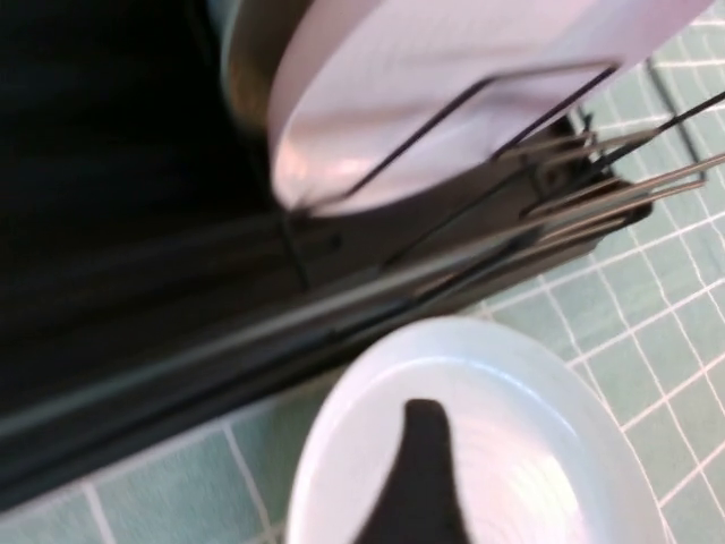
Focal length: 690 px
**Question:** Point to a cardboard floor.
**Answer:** Not in frame.

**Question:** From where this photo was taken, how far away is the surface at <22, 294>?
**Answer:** 23.5 cm.

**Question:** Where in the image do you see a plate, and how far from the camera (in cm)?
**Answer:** <534, 430>, 33.1 cm

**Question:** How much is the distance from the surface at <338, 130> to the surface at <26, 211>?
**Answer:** 11.5 cm.

